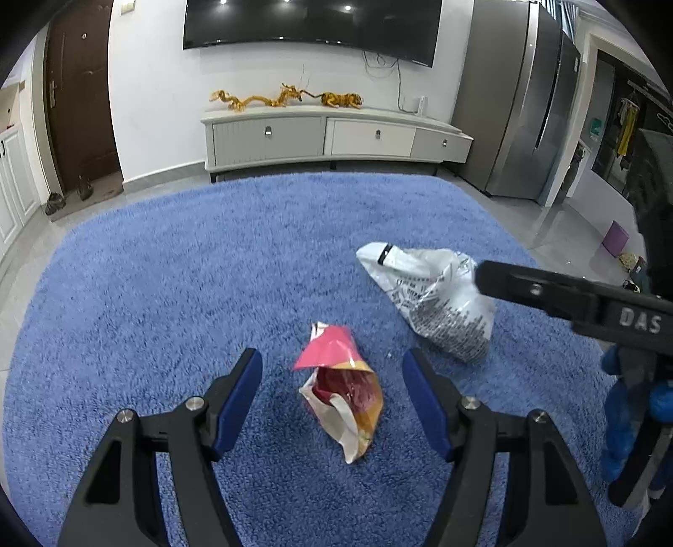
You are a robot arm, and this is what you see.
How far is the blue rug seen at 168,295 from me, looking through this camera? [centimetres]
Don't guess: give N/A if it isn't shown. ~15.6 centimeters
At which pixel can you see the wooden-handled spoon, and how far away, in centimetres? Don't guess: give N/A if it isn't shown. N/A
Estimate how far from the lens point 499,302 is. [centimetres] ~18.4 centimeters
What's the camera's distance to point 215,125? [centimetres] ~95.6 centimeters
